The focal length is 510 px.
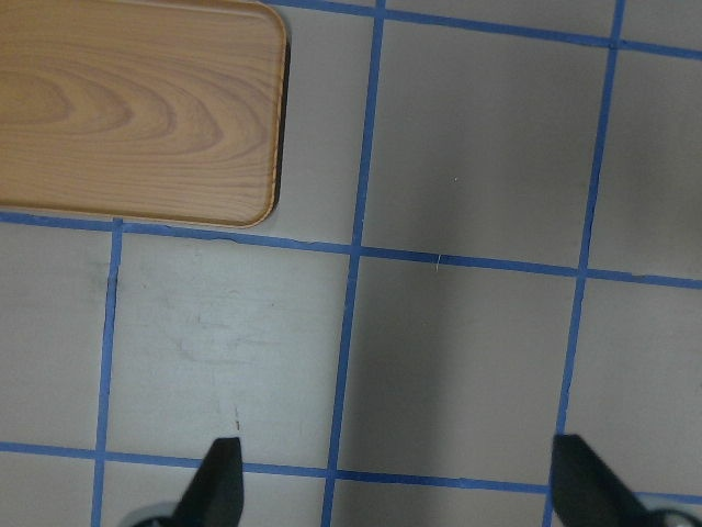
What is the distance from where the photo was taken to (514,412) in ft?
1.786

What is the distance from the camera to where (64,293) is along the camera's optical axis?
51.5cm

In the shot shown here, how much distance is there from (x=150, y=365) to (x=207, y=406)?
7.3cm

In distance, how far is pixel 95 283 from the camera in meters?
0.516

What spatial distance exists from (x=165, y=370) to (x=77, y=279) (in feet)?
0.420

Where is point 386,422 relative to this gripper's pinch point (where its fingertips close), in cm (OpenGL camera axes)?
(2.1, -11.1, -37.9)

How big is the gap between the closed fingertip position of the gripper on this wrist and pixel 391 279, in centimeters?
37.2

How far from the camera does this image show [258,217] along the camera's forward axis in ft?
1.696

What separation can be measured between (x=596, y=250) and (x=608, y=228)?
26 mm

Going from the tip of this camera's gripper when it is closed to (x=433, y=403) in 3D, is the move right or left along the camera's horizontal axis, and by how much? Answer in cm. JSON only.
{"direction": "right", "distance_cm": 7.1}

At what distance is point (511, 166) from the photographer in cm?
52.7

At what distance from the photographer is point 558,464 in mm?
141

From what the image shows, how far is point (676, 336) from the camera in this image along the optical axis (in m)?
0.547

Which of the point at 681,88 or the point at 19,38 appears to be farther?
the point at 681,88

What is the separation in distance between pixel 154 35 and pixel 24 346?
34.0 centimetres

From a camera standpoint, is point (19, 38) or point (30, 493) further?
point (30, 493)

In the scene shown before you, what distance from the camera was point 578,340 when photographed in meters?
0.542

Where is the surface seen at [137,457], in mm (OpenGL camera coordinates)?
(-228, -204, -530)

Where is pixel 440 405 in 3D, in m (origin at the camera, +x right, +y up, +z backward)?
(0.090, -0.152, -0.540)

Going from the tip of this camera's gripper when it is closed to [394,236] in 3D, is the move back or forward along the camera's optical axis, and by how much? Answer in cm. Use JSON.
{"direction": "forward", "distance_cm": 36.6}

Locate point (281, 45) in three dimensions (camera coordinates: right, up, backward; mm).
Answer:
(-74, 217, -507)

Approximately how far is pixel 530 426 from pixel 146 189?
1.549 feet

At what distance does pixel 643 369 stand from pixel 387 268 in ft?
0.982

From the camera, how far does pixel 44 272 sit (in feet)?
1.682
